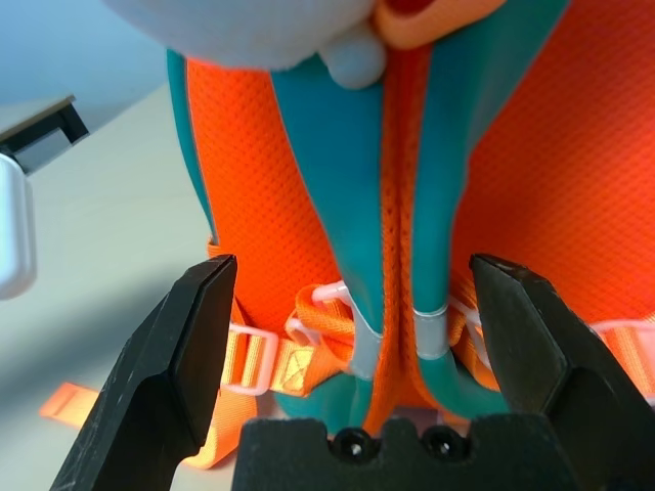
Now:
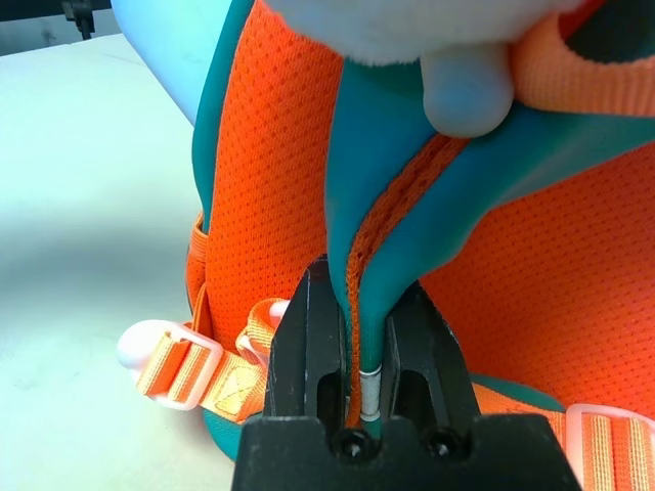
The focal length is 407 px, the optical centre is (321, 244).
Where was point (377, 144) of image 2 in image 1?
moved
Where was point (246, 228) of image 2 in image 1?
moved
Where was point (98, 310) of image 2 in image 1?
out of view
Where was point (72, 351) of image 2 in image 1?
out of view
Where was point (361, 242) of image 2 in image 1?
moved
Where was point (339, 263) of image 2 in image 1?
moved
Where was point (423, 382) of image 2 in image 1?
on the gripper
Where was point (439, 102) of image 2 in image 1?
moved
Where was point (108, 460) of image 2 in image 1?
out of view
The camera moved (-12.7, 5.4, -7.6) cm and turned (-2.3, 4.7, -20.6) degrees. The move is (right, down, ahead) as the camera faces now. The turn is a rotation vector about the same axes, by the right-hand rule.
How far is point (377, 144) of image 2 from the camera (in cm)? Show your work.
In image 1: it moved, so can't triangulate
Estimated depth ~ 7.7 cm
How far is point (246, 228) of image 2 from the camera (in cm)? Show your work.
In image 1: it moved, so can't triangulate
Estimated depth ~ 12.5 cm
